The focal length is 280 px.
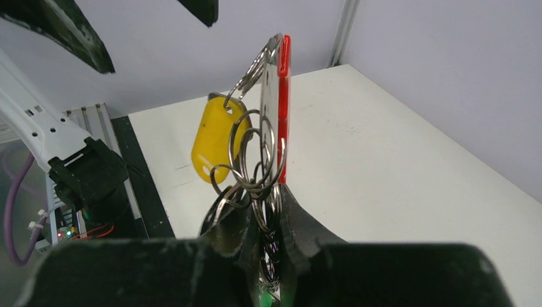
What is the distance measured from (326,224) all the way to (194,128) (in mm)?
356

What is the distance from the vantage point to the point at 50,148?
35.3 centimetres

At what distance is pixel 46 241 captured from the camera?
1.380 ft

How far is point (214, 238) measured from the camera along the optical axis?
7.6 centimetres

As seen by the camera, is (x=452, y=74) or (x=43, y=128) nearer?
(x=43, y=128)

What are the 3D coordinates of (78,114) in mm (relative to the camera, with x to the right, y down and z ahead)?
(-433, -92, 612)

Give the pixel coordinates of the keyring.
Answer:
(284, 96)

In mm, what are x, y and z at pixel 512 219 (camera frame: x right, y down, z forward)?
(489, 128, 553)

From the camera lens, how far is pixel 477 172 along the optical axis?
635mm

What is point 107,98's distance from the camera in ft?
2.11

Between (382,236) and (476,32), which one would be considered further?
(476,32)

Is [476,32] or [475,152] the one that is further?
[475,152]

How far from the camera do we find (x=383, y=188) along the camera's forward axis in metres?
0.57

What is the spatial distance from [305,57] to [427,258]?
0.91 meters

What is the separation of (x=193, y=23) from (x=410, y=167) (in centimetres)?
59.5

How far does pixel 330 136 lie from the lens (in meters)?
0.66

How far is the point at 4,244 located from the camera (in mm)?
411

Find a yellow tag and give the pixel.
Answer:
[216,143]

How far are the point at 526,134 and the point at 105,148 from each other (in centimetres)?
79.1
